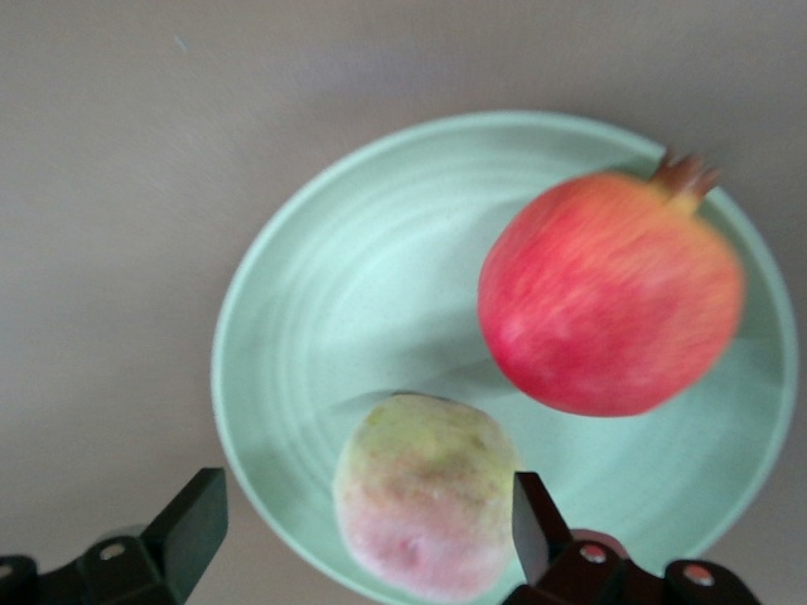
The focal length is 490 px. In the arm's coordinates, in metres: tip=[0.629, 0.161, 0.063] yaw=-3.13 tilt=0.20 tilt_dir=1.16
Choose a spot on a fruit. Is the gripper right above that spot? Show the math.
Fruit: at (612, 290)
Where the gripper would land: (376, 474)
Error right in the picture ≈ 0.068 m
Error up in the picture ≈ 0.069 m
Picture right, in the arm's axes = (cos(yaw), sin(yaw)) = (cos(-3.13), sin(-3.13)) = (-1.000, -0.012)
Picture up, in the arm's axes = (-sin(yaw), cos(yaw)) = (0.012, -1.000)
Move = error right × picture right + error up × picture up = 0.068 × (-1.000, -0.012) + 0.069 × (0.012, -1.000) = (-0.067, -0.070) m
Target = tip + move = (0.629, 0.161) + (-0.067, -0.070) = (0.562, 0.091) m
Length of the move = √((-0.067)² + (-0.070)²) = 0.097 m
Lined up (within 0.02 m)? 0.097 ≥ 0.02, so no
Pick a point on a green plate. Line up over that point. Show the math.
Green plate: at (348, 309)
Where the gripper would land: (376, 474)
Error right in the picture ≈ -0.019 m
Error up in the picture ≈ 0.040 m
Picture right, in the arm's axes = (cos(yaw), sin(yaw)) = (cos(-3.13), sin(-3.13)) = (-1.000, -0.012)
Picture up, in the arm's axes = (-sin(yaw), cos(yaw)) = (0.012, -1.000)
Move = error right × picture right + error up × picture up = -0.019 × (-1.000, -0.012) + 0.040 × (0.012, -1.000) = (0.019, -0.040) m
Target = tip + move = (0.629, 0.161) + (0.019, -0.040) = (0.648, 0.121) m
Length of the move = √(0.019² + (-0.040)²) = 0.044 m
Already lined up (within 0.02 m)? 0.044 ≥ 0.02, so no
